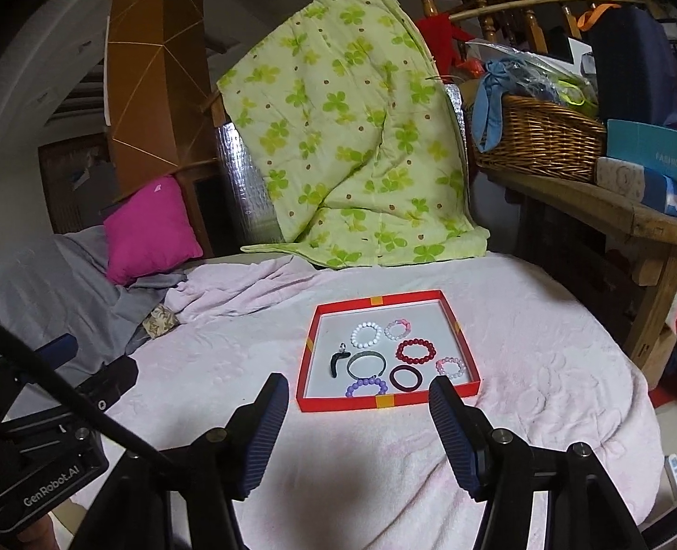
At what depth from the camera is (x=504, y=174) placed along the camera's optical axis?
76.4cm

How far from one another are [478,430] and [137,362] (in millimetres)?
805

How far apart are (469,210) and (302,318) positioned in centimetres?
76.5

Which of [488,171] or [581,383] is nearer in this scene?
[581,383]

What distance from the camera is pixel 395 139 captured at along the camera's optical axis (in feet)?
3.14

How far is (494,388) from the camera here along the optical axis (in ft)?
1.17

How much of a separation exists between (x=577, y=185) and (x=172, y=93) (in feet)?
4.47

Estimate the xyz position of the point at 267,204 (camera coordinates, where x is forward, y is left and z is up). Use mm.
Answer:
(1175, 300, 300)

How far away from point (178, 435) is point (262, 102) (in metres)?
1.12

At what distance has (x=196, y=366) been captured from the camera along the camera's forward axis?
541 millimetres

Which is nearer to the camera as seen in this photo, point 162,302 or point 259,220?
point 162,302

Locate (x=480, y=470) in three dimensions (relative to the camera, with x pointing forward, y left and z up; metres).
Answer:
(0.060, -0.039, -0.054)

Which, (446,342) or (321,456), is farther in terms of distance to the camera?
(446,342)

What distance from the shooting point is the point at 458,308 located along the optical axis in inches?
22.08

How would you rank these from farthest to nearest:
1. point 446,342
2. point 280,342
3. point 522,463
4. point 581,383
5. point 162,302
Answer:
point 162,302 > point 280,342 > point 446,342 > point 581,383 > point 522,463

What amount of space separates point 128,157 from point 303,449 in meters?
1.29

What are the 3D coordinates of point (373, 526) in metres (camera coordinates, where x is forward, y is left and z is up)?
(0.221, -0.033, -0.268)

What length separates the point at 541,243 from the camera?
3.253 feet

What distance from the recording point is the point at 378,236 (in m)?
0.94

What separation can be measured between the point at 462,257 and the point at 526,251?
52.4cm

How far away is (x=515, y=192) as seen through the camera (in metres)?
0.98

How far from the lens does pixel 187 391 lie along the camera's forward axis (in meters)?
0.47

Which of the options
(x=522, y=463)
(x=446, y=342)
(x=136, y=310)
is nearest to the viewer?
(x=522, y=463)
